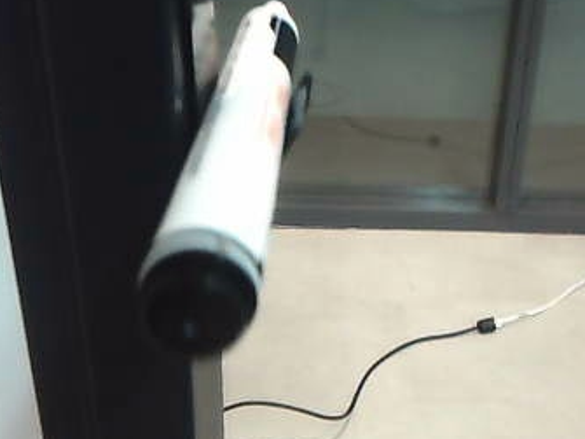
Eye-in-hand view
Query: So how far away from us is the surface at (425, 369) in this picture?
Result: 1.43m
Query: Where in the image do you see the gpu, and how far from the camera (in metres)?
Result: Not in this picture
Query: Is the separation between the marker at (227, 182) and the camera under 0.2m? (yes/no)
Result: Yes
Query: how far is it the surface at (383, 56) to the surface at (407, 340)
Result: 0.61m
